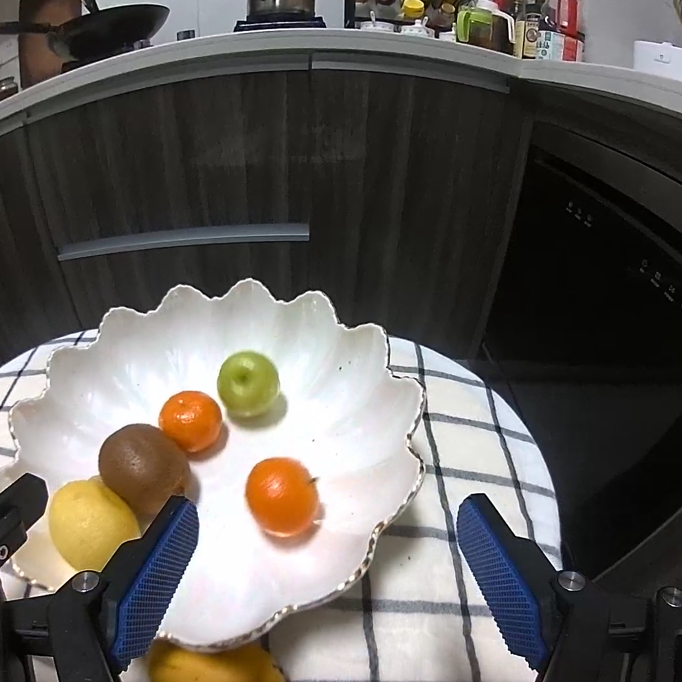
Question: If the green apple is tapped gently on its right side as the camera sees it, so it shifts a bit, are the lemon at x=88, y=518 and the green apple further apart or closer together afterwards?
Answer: closer together

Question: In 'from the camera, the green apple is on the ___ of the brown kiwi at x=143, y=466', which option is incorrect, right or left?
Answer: left

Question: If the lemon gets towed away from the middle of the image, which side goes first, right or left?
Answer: left

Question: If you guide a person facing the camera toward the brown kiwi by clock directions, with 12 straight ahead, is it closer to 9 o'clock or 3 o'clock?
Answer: 3 o'clock

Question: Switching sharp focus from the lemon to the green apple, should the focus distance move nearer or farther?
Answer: farther

